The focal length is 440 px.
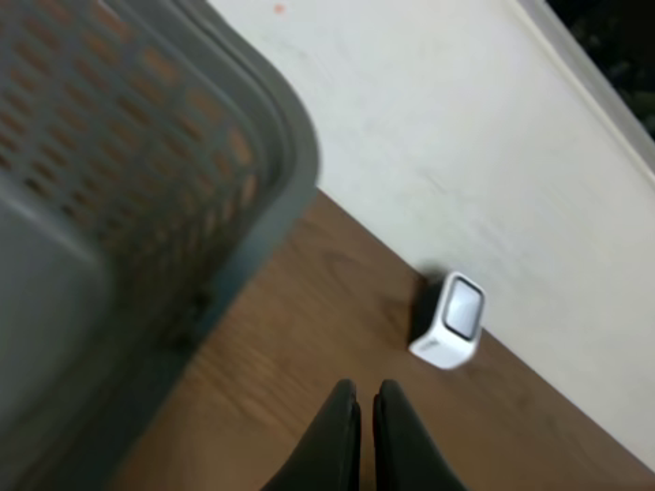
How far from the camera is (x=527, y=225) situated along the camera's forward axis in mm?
619

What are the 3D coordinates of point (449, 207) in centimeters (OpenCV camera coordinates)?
(17.9, -5.5, 63.7)

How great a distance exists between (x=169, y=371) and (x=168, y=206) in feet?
0.634

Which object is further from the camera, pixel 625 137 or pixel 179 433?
pixel 625 137

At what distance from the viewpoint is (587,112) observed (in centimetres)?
49.4

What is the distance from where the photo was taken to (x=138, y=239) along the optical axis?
0.382m

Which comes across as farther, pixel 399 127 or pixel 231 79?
pixel 399 127

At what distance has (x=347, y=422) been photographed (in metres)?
0.074

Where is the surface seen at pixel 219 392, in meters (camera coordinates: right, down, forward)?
(-0.108, 0.148, 0.455)

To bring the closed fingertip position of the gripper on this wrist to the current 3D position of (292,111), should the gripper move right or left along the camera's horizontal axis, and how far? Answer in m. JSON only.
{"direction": "left", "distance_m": 0.028}

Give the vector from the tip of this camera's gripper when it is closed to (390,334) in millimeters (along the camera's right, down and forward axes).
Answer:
(86, 96, 543)

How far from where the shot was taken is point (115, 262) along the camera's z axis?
0.407m

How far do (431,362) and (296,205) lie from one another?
1.604ft

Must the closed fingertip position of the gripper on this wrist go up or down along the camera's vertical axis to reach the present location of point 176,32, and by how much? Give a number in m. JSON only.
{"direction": "up", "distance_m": 0.161}

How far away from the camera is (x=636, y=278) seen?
0.621 metres

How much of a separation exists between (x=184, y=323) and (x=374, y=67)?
17.58 inches

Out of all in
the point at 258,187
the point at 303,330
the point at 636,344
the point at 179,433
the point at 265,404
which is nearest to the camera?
the point at 258,187

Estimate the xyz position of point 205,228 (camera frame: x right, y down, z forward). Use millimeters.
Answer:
(-84, -12, 315)

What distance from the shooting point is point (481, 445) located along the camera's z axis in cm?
64.7

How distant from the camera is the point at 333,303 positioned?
1.964ft

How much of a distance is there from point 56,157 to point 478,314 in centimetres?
55.7

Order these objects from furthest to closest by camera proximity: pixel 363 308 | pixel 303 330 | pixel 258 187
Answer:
pixel 363 308 > pixel 303 330 > pixel 258 187

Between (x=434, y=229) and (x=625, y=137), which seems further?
(x=434, y=229)

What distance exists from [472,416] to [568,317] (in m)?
0.235

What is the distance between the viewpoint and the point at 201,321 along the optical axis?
0.184 m

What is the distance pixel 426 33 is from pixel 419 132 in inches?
4.88

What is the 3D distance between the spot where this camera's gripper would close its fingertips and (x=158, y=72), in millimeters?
265
